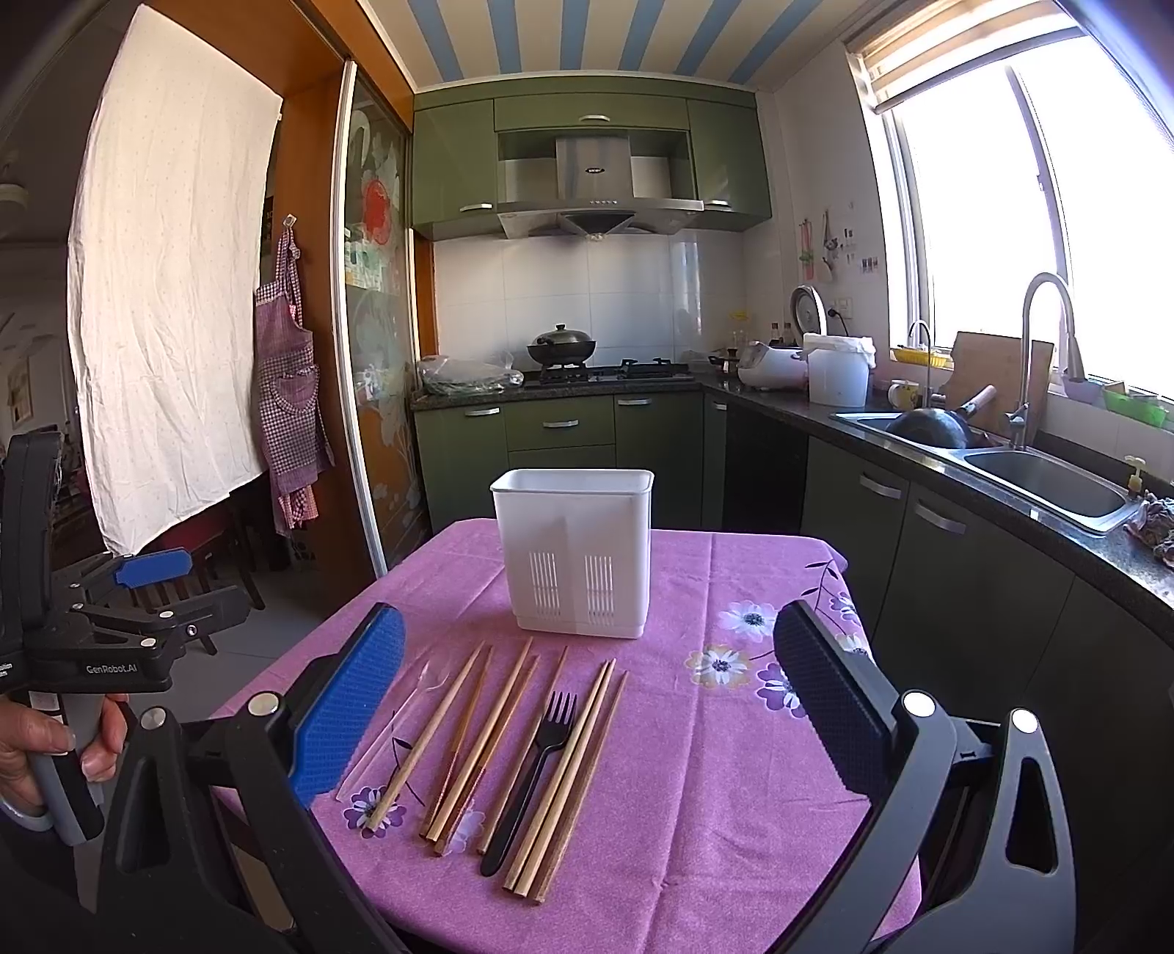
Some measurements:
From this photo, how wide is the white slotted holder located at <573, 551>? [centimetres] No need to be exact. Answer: 14 centimetres.
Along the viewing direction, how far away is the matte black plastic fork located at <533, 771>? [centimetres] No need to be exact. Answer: 28 centimetres.
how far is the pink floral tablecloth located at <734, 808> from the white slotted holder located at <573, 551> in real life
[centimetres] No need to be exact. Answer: 25 centimetres.
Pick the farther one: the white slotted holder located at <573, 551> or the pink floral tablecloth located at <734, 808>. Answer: The white slotted holder.
